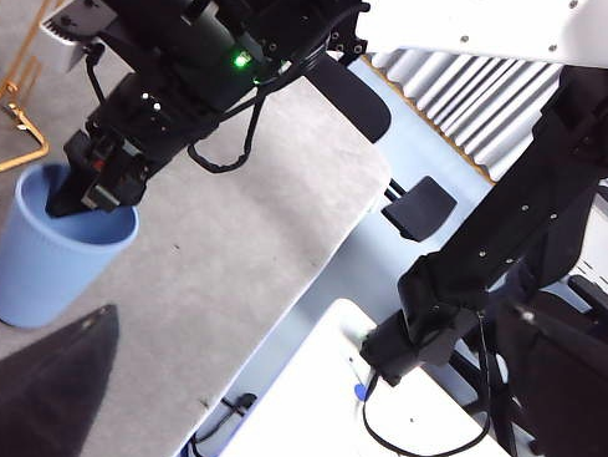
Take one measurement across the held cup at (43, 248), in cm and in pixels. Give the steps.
True size ≈ 6.7 cm
Edges: (5, 224), (93, 280)
Size in pixels = √((93 − 5)² + (280 − 224)²) = 104 px
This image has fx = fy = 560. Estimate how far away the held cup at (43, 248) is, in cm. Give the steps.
Depth = focal length × true size / size in pixels = 560 × 6.7 / 104 = 36.1 cm
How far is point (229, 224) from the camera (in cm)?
63.8
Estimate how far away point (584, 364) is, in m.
0.099
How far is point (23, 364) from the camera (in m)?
0.099
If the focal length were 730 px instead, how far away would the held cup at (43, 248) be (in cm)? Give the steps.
Depth = focal length × true size / size in pixels = 730 × 6.7 / 104 = 47.0 cm
